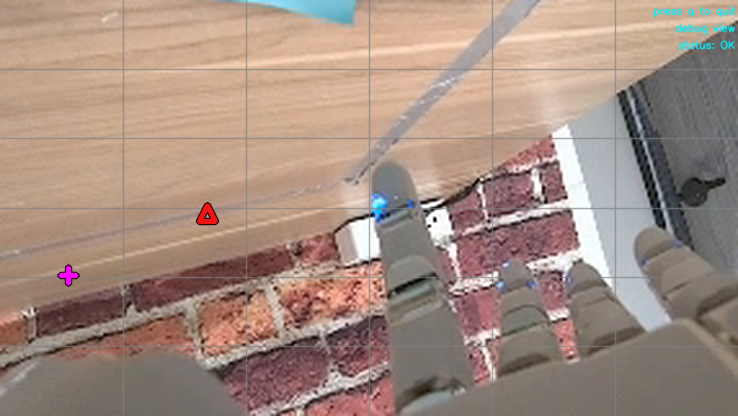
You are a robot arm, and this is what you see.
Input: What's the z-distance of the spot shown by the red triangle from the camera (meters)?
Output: 0.467 m
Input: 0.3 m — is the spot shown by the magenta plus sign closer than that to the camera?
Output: No
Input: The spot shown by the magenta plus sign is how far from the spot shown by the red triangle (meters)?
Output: 0.160 m
